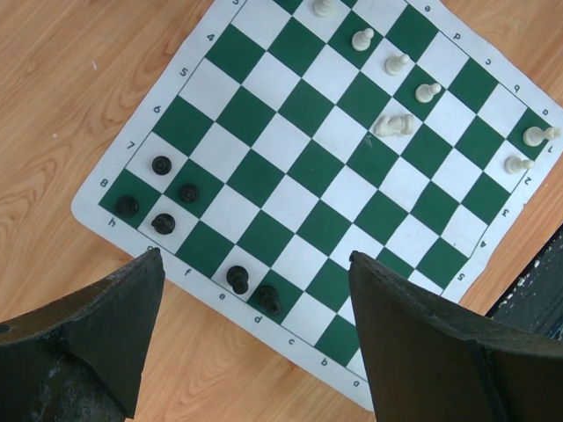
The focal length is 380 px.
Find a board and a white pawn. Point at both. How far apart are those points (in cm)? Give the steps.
Board: at (264, 105), depth ≈ 32.1 cm
White pawn: at (536, 135), depth ≈ 34.6 cm
Gap in the image plane ≈ 25.1 cm
Depth gap = 34.6 - 32.1 = 2.5 cm
Straight-line distance = sqrt(gap in the image plane^2 + depth gap^2) = sqrt(25.1^2 + 2.5^2) = 25.2 cm
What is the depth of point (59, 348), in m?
0.070
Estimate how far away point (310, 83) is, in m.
0.325
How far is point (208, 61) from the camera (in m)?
0.312
